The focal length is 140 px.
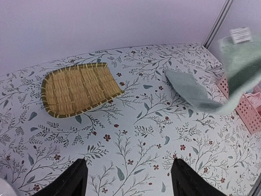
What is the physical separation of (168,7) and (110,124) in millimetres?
487

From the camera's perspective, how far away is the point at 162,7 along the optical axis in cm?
45.5

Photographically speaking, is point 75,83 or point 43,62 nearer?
point 75,83

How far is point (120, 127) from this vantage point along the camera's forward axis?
339 mm

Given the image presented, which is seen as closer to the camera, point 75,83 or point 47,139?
point 47,139

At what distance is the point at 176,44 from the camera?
647 mm

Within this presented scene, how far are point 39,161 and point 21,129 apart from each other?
0.334 feet

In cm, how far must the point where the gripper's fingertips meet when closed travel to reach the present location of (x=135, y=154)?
22.7

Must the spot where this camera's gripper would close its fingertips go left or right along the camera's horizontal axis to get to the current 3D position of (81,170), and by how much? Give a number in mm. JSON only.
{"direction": "left", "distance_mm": 34}

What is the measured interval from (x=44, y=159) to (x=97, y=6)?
17.47 inches

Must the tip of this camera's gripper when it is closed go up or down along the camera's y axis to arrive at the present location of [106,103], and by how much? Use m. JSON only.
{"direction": "up", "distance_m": 0.031}

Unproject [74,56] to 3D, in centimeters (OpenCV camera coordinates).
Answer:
(-19.9, -14.1, 46.3)

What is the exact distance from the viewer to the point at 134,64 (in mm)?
489

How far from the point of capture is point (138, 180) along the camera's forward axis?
267 millimetres

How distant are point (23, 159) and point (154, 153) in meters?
0.32

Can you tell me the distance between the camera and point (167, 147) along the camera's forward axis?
12.80 inches

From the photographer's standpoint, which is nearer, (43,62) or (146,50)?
(43,62)

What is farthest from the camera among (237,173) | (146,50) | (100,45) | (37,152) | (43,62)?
(146,50)

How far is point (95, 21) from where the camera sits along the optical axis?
1.321ft

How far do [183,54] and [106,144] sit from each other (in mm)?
529

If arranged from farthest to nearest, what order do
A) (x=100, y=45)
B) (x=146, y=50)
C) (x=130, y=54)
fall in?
(x=146, y=50)
(x=130, y=54)
(x=100, y=45)

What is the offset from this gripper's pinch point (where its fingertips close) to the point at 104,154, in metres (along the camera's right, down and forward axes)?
(-0.056, 0.079, 0.198)

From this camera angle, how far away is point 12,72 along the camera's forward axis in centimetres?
37.3

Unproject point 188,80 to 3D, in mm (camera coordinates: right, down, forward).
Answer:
(228, -59, 494)

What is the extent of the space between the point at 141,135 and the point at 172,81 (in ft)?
0.77

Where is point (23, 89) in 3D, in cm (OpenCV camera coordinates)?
(-33.0, -2.2, 34.6)

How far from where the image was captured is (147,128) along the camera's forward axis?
0.35 meters
